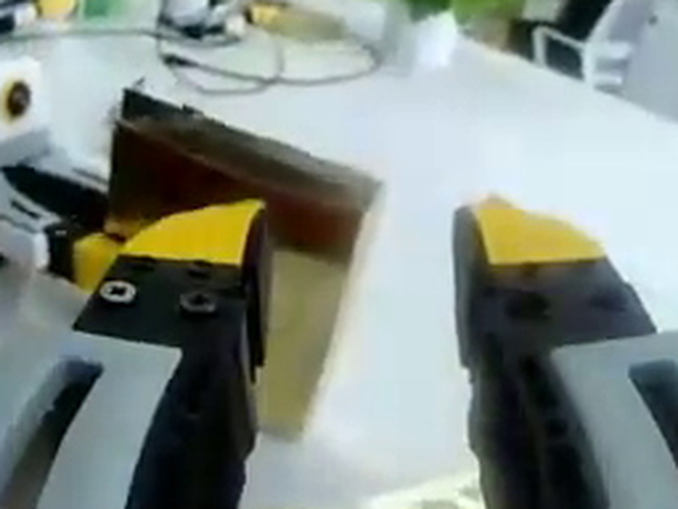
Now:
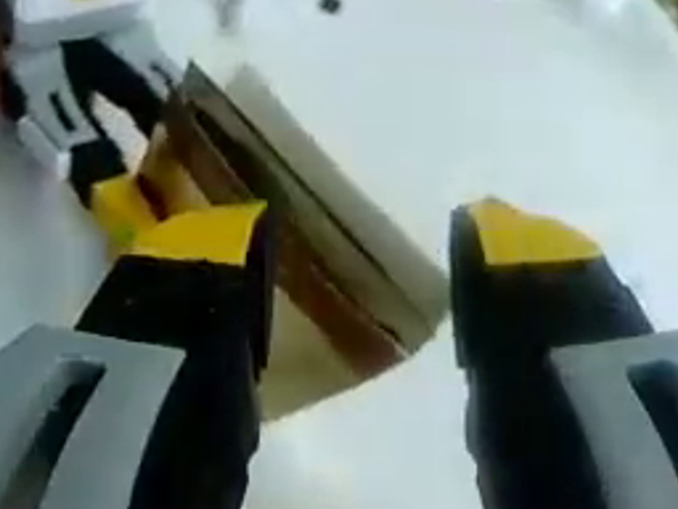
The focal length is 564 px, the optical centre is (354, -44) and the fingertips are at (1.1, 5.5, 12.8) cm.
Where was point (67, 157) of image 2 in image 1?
[42, 238]
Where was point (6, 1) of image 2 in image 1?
out of view
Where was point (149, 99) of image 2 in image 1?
[85, 195]
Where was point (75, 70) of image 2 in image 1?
[20, 186]
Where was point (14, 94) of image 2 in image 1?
out of view
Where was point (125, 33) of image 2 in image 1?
[46, 156]
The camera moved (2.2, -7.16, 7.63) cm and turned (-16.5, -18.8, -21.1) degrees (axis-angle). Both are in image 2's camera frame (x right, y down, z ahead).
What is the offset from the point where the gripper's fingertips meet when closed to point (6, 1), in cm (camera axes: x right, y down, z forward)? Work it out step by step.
Match in image 1: out of view, so can't triangulate
Depth ≈ 24.9 cm
Right of the camera ≈ -17.9 cm
Down from the camera ≈ 2.3 cm
From the fingertips = (right, down, depth) - fingertips = (-17.9, 2.3, 24.9) - (1.1, 5.5, 12.8) = (-19.0, -3.2, 12.1) cm
Between the fingers? no
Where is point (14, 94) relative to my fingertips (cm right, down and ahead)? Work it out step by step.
Match in image 1: out of view, so can't triangulate
Depth ≈ 23.7 cm
Right of the camera ≈ -16.9 cm
Down from the camera ≈ 6.9 cm
From the fingertips = (right, down, depth) - fingertips = (-16.9, 6.9, 23.7) - (1.1, 5.5, 12.8) = (-18.0, 1.4, 10.9) cm
Between the fingers? no
